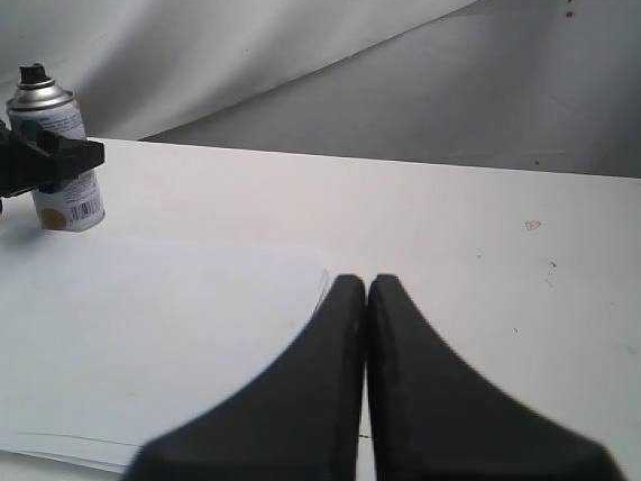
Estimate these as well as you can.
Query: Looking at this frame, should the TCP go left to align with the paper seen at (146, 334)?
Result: Yes.
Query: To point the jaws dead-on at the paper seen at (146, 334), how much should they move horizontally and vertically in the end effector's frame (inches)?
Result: left: 6.1, down: 6.8
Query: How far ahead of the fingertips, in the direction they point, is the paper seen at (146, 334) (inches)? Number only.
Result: 9.9
